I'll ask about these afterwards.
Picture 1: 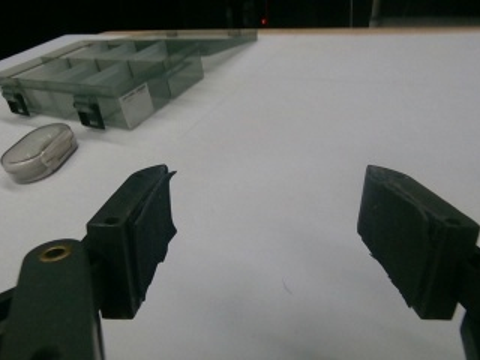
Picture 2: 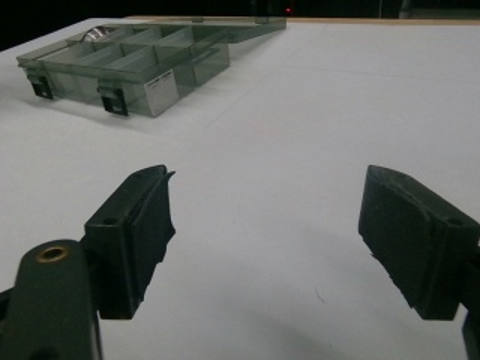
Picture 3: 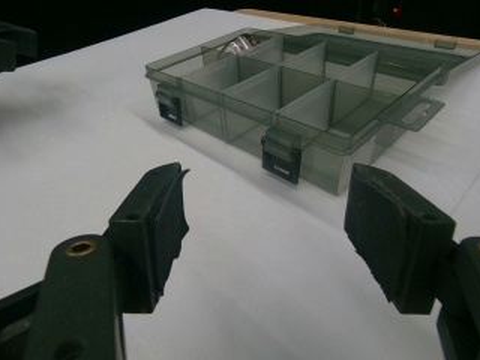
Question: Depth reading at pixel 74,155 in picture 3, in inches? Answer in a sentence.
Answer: Pixel 74,155 in picture 3 sits about 10.0 inches away.

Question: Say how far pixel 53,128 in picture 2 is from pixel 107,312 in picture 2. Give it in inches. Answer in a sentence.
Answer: They're about 10.8 inches apart.

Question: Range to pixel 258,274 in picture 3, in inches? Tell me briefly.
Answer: Depth: 6.2 inches.

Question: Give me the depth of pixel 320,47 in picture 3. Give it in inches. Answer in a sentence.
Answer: That's 11.0 inches.

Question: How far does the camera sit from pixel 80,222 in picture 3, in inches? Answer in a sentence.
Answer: The camera is 7.7 inches from pixel 80,222 in picture 3.

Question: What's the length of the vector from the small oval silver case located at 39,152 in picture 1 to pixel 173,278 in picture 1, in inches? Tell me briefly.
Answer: 6.4 inches

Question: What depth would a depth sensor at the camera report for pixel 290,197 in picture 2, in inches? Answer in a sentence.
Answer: I'd estimate 7.3 inches.

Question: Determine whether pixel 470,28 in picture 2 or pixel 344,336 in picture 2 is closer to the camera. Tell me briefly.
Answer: Should be pixel 344,336 in picture 2.

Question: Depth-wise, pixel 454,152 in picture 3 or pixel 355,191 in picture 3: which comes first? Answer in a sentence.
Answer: The nearer one is pixel 355,191 in picture 3.

